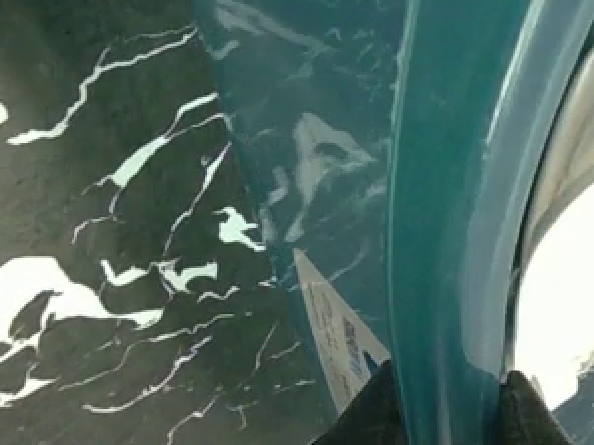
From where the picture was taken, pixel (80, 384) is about 25 cm away.
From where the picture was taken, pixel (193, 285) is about 25 cm away.
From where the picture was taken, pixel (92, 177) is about 22 cm away.
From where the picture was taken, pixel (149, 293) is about 25 cm away.
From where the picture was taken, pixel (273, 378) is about 29 cm away.
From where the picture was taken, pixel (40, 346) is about 23 cm away.
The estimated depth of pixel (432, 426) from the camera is 12 cm.
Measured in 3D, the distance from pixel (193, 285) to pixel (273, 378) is 5 cm.
